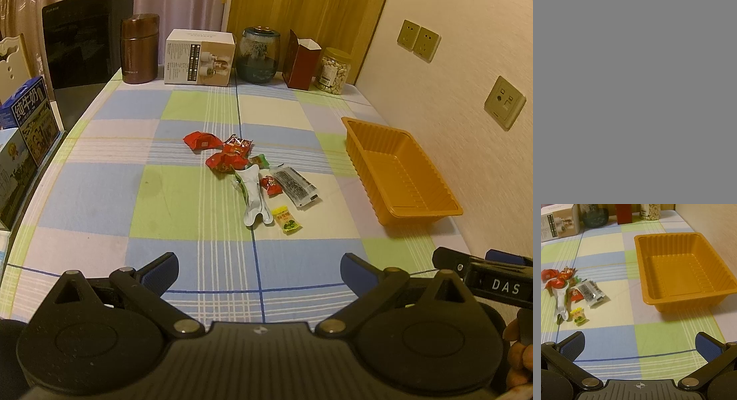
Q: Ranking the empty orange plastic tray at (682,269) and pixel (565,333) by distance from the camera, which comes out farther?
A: the empty orange plastic tray at (682,269)
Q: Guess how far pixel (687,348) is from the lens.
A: 31.4 centimetres
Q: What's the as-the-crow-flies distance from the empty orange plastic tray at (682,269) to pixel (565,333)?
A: 35.3 centimetres
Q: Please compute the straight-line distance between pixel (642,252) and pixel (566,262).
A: 26.5 centimetres
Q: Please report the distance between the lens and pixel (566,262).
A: 53.8 centimetres
